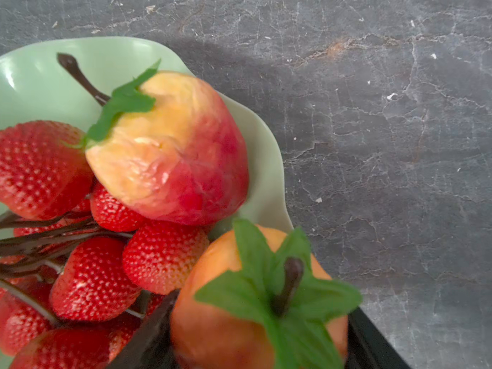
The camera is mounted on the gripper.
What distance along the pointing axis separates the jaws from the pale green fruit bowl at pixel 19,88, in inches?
3.1 inches forward.
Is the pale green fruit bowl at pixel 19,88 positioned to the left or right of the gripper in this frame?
It's left for the pale green fruit bowl at pixel 19,88.
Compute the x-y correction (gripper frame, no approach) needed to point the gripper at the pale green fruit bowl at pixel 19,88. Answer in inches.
The in-plane displacement from the gripper axis to the pale green fruit bowl at pixel 19,88 amounts to 5.2 inches left and 2.6 inches up.
